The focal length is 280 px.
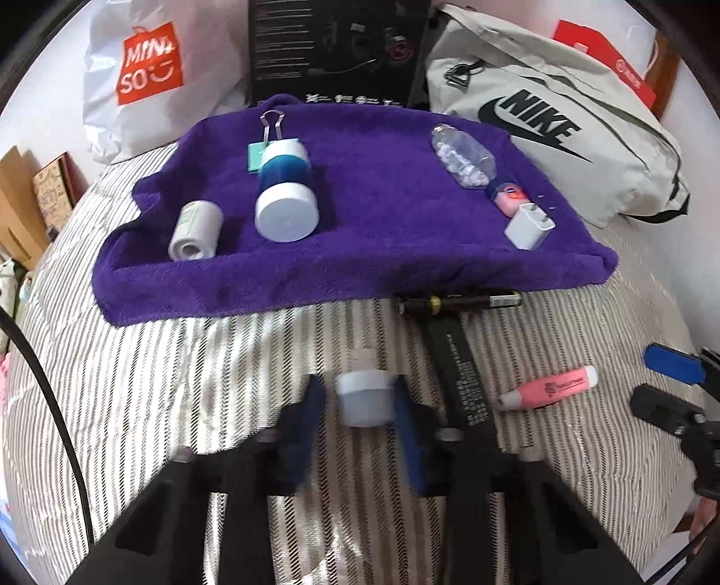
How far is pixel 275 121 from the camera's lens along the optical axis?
0.600ft

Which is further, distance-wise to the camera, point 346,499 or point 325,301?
point 325,301

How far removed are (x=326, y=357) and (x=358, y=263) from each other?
48mm

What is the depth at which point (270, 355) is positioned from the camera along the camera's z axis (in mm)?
132

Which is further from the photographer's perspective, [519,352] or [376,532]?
[519,352]

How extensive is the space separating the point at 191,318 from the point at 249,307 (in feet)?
0.133

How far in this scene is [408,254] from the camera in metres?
0.124

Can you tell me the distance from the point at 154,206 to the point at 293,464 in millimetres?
154

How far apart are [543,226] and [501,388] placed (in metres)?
0.122

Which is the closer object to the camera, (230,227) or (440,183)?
(230,227)

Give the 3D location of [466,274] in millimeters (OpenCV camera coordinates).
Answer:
(59, -20, 137)

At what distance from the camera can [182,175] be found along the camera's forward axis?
0.540ft

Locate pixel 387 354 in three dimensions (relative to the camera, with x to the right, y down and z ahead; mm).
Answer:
(16, 21, 139)

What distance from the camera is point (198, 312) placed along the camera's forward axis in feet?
0.427

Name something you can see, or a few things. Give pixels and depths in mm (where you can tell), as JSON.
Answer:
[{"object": "white USB plug", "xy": [366, 398], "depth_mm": 110}, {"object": "MINISO bag", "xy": [149, 68]}, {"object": "purple towel", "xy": [383, 225], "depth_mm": 177}]

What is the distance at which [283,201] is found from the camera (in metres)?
0.136

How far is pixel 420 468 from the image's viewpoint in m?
0.069

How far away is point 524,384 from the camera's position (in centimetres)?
13.5
